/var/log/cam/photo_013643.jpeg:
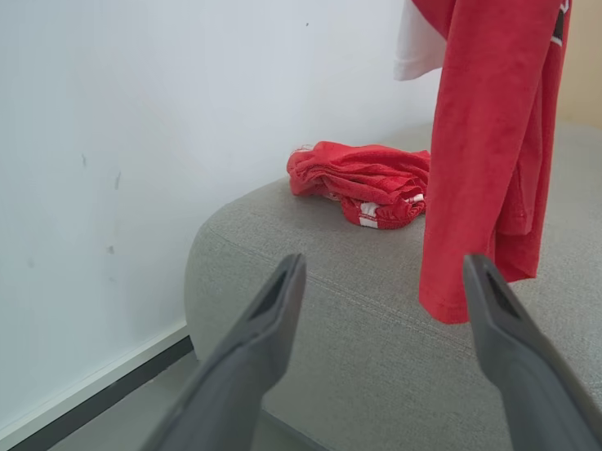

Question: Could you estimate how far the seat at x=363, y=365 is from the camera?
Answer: About 40.2cm from the camera.

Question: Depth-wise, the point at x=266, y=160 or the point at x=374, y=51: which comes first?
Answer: The point at x=266, y=160 is closer to the camera.

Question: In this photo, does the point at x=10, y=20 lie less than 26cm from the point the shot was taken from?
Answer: No

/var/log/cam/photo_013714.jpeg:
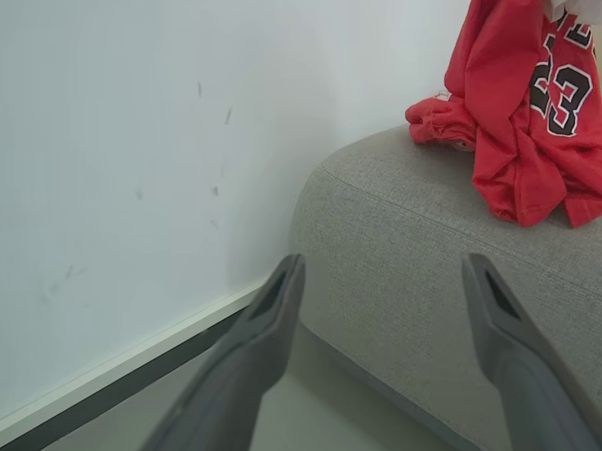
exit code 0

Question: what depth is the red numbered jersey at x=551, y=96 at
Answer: About 34.7cm.

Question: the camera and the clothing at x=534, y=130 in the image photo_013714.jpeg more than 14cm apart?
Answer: Yes

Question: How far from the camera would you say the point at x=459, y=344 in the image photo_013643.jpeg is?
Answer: Roughly 35.2cm from the viewpoint.

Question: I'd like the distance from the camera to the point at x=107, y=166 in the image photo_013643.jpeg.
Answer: Roughly 58.6cm.

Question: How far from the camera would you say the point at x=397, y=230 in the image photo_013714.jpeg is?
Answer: Approximately 40.4cm.

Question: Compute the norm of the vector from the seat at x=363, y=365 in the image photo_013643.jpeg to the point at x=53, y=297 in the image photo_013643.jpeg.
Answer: ~42.7cm

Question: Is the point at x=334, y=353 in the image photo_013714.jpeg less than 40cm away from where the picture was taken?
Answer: No

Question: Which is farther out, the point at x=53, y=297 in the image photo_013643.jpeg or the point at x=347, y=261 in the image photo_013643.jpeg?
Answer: The point at x=53, y=297 in the image photo_013643.jpeg.

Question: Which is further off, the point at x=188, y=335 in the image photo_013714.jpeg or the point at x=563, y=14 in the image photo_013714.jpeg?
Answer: The point at x=188, y=335 in the image photo_013714.jpeg, by depth.

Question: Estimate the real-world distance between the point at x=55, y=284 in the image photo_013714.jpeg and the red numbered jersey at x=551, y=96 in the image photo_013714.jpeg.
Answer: Roughly 54.8cm in a straight line.

